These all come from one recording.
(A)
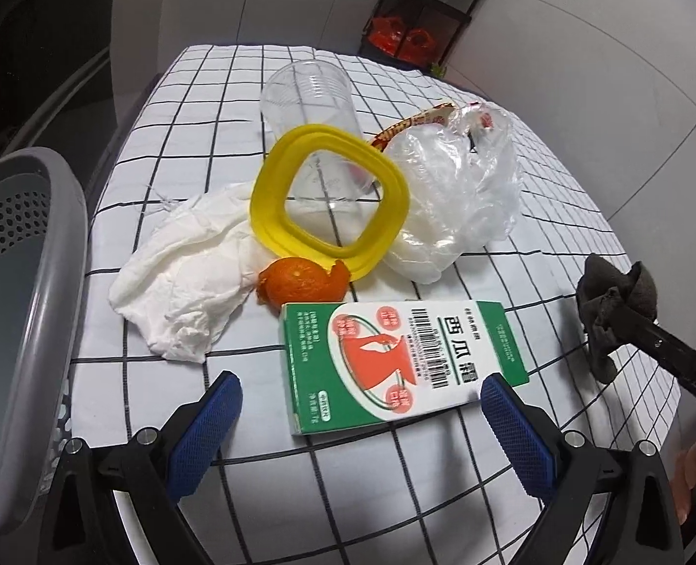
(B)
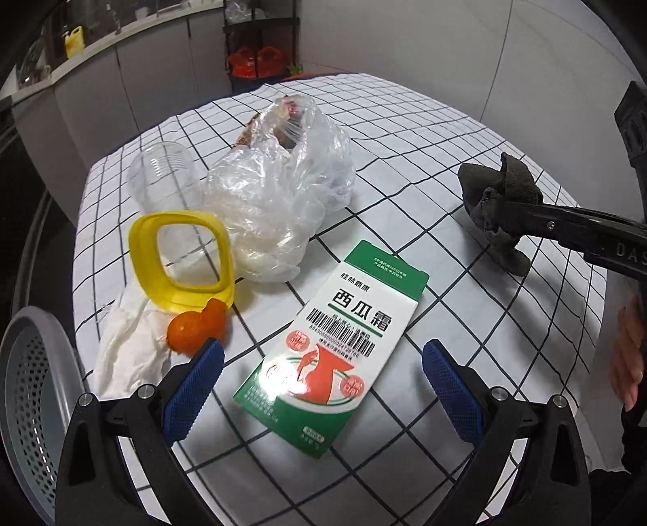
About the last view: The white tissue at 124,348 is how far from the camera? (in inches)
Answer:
about 4.5 inches
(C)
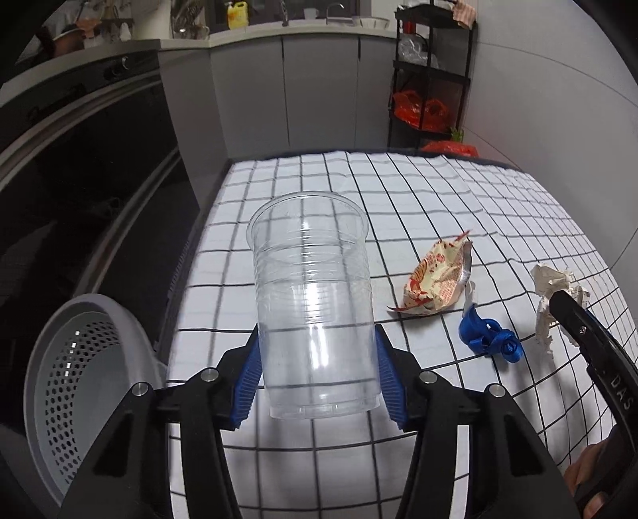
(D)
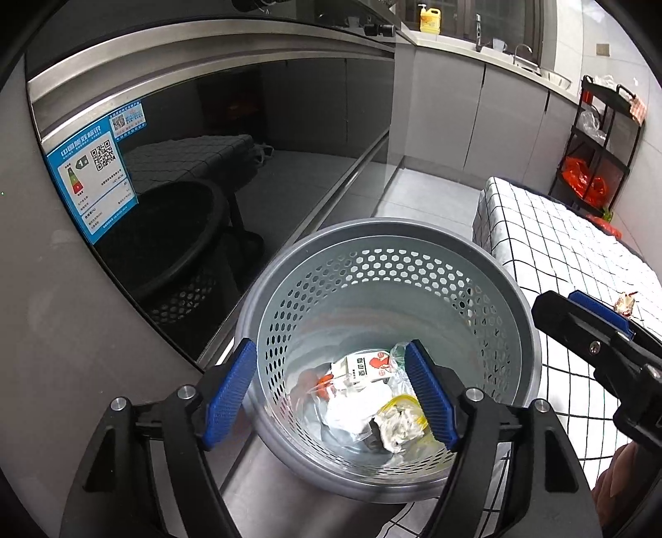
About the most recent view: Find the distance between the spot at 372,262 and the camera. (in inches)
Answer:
about 11.9 inches
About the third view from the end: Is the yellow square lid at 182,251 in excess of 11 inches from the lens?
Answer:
no
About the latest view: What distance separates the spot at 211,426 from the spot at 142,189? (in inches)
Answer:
about 6.1 inches
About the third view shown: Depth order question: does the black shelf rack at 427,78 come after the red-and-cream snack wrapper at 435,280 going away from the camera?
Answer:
yes
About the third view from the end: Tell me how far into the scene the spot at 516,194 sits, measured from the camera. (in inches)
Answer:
about 4.4 inches
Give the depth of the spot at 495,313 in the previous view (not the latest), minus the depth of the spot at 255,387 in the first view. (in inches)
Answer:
2.7 inches
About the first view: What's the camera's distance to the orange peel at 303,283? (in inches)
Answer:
about 5.0 inches
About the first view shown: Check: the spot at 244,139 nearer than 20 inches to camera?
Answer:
yes
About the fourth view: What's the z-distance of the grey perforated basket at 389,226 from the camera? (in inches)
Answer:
about 10.7 inches
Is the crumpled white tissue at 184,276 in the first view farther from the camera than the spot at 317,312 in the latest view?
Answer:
no
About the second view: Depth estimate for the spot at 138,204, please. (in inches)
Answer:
about 8.2 inches
